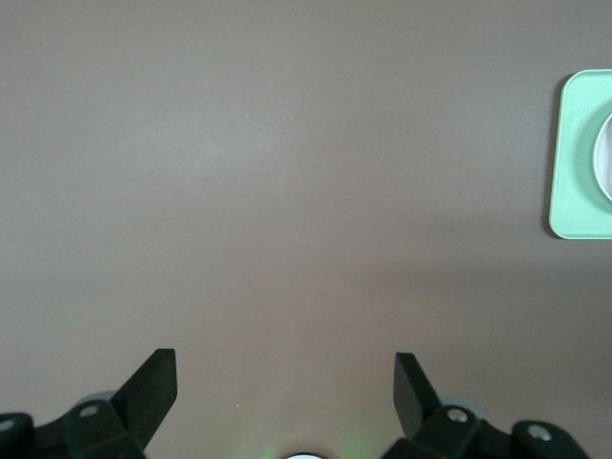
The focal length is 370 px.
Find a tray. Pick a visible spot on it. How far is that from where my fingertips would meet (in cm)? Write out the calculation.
Where the fingertips would meet: at (285, 373), depth ≈ 16.4 cm
Tray: at (580, 209), depth ≈ 60.6 cm
Ahead = object depth - fingertip depth = 60.6 - 16.4 = 44.2 cm
Right of the fingertips ≈ 45.9 cm
Down from the fingertips ≈ -10.1 cm
Straight-line distance = sqrt(ahead^2 + right^2 + down^2) = sqrt(44.2^2 + 45.9^2 + (-10.1)^2) = 64.5 cm
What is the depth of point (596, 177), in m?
0.587
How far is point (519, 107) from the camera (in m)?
0.593
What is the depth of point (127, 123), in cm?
63.6
